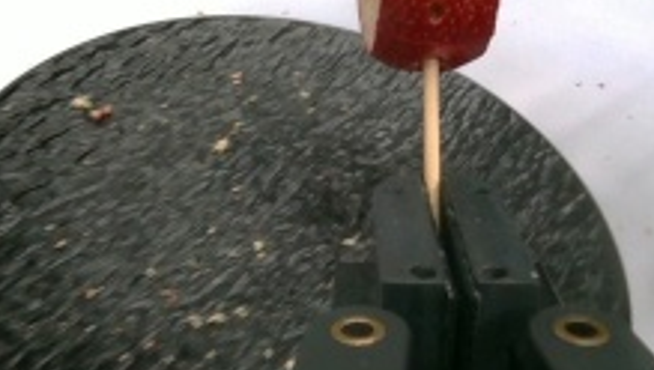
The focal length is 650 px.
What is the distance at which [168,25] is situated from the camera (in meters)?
0.256

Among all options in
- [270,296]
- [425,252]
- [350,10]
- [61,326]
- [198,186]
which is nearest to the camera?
[425,252]

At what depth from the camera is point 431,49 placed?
99mm

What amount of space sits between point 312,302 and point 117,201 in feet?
0.219

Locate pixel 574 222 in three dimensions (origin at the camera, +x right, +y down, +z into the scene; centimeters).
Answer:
(8.7, 1.3, 22.4)

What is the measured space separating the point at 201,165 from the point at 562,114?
0.598ft

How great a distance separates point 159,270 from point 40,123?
65 mm

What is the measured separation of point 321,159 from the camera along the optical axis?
0.237 meters

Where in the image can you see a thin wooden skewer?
[431,135]

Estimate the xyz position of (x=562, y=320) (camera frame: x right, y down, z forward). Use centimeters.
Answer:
(2.6, 1.5, 7.1)

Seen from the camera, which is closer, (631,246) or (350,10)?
(631,246)

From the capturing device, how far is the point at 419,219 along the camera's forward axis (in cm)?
9.3

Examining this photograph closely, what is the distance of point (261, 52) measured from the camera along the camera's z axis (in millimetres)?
264

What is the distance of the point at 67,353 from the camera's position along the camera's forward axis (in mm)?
159

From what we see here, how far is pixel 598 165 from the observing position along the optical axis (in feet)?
0.939

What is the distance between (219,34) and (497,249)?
20.3 cm

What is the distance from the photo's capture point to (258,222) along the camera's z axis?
210mm

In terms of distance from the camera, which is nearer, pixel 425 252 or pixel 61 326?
pixel 425 252
